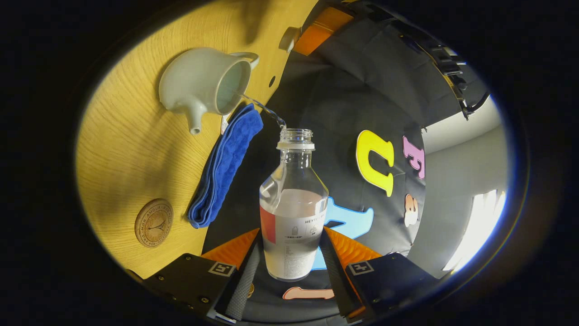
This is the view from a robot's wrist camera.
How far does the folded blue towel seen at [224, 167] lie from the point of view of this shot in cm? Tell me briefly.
I'd estimate 27.8 centimeters.
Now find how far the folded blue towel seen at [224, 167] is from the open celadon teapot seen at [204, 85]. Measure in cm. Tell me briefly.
Somewhere around 23.7 centimeters.
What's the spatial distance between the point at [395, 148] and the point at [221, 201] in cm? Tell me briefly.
Just about 86.8 centimeters.
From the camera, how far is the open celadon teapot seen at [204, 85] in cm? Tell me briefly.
It's 6.4 centimeters away.
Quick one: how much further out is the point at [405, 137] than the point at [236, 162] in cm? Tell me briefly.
33.3 centimeters more distance.
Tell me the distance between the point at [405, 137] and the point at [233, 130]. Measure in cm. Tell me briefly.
About 93.1 centimeters.
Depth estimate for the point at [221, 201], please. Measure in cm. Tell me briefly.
Roughly 29.9 centimeters.
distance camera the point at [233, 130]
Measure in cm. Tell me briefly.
I'd say 26.8 centimeters.
